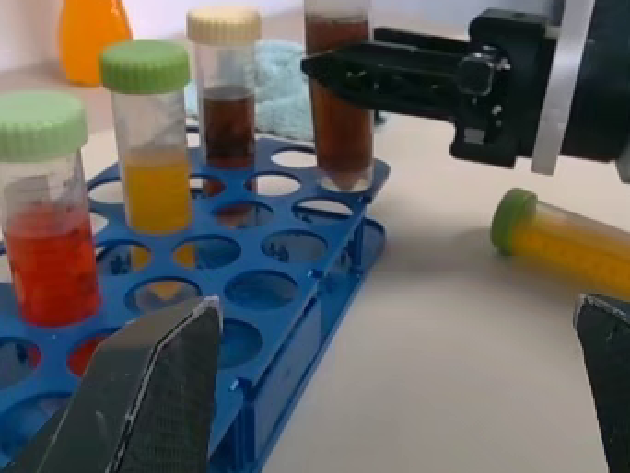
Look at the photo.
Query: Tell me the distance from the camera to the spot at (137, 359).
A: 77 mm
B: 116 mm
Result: A
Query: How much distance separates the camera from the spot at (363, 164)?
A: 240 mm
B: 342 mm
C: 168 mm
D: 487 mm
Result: B
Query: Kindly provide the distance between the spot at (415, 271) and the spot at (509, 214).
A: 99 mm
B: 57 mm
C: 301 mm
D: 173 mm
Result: B
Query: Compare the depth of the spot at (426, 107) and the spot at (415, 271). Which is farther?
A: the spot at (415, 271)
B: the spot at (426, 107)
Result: A
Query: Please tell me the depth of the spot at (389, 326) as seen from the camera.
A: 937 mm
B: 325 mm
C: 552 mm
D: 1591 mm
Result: B
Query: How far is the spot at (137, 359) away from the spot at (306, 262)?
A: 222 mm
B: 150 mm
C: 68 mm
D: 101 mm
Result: A
